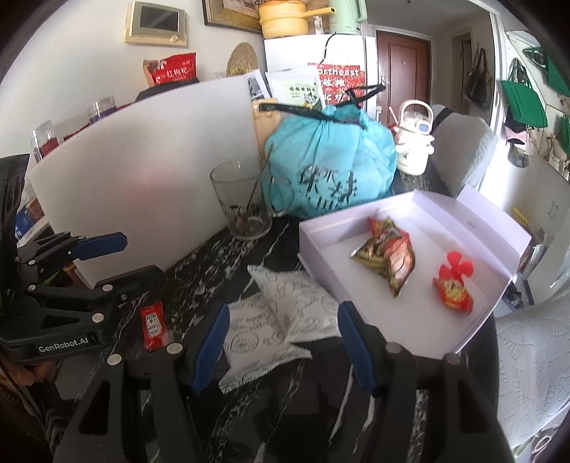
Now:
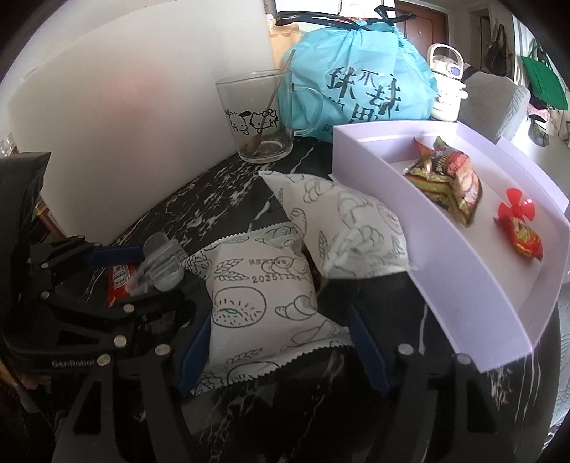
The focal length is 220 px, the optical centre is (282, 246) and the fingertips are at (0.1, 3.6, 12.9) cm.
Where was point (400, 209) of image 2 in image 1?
[338, 294]
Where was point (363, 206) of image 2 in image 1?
[310, 303]
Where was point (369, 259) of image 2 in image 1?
[312, 333]
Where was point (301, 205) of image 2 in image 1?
[274, 298]
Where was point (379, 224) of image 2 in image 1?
[320, 313]
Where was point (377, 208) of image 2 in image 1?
[321, 301]
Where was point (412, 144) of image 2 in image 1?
[366, 222]
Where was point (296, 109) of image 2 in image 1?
[274, 191]
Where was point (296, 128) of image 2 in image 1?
[274, 208]
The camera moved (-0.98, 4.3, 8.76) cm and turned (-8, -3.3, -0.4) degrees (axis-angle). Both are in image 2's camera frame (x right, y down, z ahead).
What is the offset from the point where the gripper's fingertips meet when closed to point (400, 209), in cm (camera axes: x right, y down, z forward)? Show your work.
Match in image 1: (338, 294)
Lens distortion: too large to triangulate
Depth by eye ≈ 12.9 cm
Right of the camera ≈ 7.8 cm
Down from the camera ≈ -2.4 cm
Offset = (right, down, depth) - fingertips = (7.8, -2.4, 12.9) - (0.1, 3.6, 12.9) = (7.7, -6.0, 0.0) cm
Between the fingers? no
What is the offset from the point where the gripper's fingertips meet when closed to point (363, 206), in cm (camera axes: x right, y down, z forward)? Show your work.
Match in image 1: (310, 303)
Lens distortion: small
With the camera's turn undone = (310, 303) rotated by (8, 3.3, 0.4) degrees = (322, 272)
Shift in y = 272 - 206 = 66 px
Pixels from centre = 272 - 246 = 26 px
Depth = (focal length · move down - pixels from centre · move ahead) / shift = (220 · 4.3 - 26 · 8.76) / 66 = (946 - 227.76) / 66 = 718.24 / 66 = 10.9 cm
Right of the camera ≈ 4.3 cm
Down from the camera ≈ -2.1 cm
Offset = (right, down, depth) - fingertips = (4.3, -2.1, 10.9) - (0.1, 3.6, 12.9) = (4.2, -5.7, -2.0) cm
Between the fingers? no
